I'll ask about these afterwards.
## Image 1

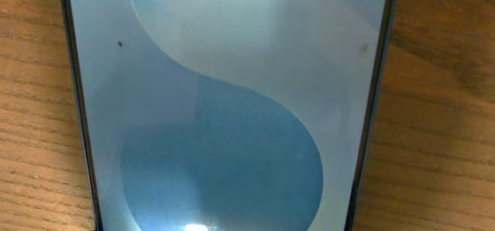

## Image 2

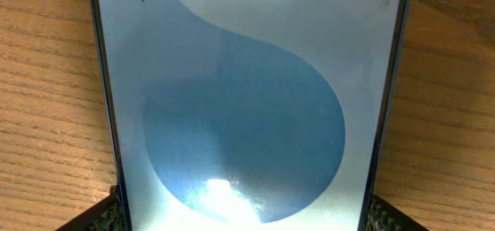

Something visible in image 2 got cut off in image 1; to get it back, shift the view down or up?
Down.
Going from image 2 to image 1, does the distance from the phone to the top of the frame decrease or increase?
Increase.
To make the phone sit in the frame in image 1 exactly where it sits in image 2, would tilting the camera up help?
No.
